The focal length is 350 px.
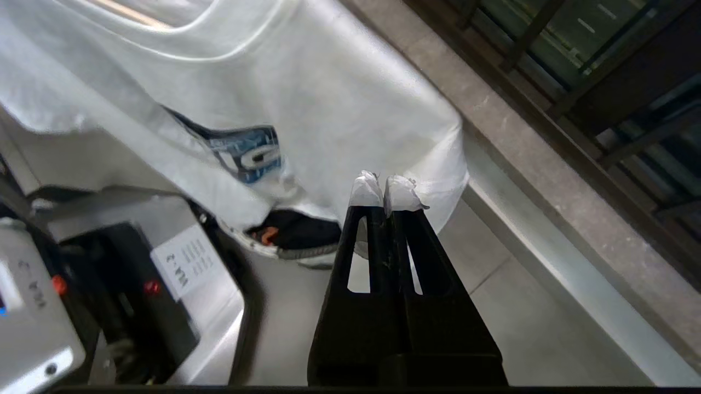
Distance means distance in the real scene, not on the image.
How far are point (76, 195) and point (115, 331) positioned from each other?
334 mm

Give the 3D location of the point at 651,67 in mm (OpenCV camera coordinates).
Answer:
(444, -195, 517)

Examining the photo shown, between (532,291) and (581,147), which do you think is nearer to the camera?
(581,147)

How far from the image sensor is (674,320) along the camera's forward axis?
0.62m

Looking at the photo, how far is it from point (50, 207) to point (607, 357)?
4.099 feet

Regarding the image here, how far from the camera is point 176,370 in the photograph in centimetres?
57.9

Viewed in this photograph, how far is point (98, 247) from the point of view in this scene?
64.6 cm

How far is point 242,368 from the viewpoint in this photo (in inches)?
31.49

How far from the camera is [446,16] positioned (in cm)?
73.5

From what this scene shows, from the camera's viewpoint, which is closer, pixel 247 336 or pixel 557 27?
pixel 557 27

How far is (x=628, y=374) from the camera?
82.0 cm

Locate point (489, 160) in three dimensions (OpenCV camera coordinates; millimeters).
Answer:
(310, -86, 792)

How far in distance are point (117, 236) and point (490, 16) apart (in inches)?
33.05

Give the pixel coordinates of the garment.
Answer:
(328, 98)

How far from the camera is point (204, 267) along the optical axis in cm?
62.4

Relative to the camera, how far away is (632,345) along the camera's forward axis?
76.8 cm

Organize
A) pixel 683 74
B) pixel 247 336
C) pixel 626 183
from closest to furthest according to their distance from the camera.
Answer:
pixel 683 74
pixel 626 183
pixel 247 336

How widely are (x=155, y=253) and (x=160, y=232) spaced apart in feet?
0.12
